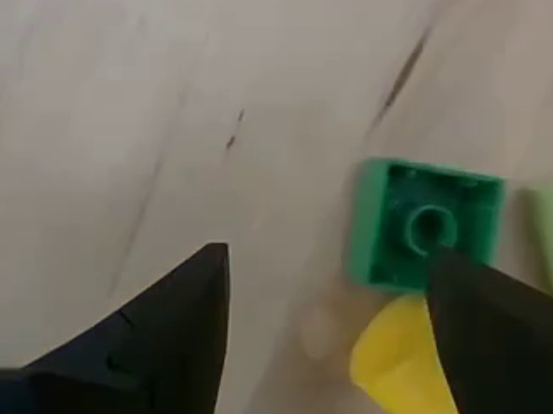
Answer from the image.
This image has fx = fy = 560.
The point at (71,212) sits 5.9 in from the camera.
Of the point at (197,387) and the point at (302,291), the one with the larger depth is the point at (302,291).
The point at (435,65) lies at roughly 6.3 in from the camera.
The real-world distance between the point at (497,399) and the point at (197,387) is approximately 1.7 in.
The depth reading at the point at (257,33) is 6.0 in.
